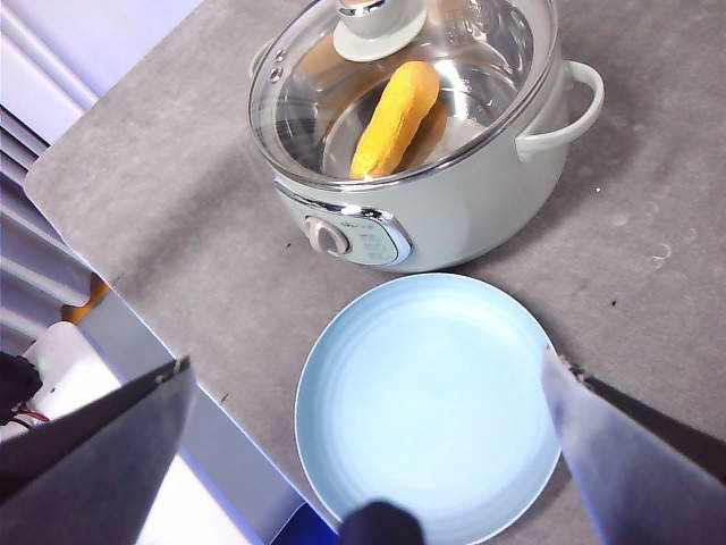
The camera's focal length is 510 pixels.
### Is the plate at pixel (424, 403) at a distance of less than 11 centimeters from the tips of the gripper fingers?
no

